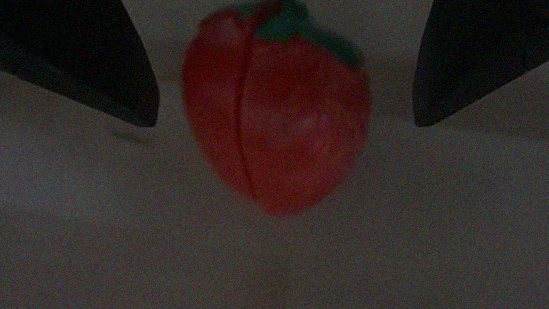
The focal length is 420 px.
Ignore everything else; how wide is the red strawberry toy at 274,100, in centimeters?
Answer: About 4.6 cm, judging by the image.
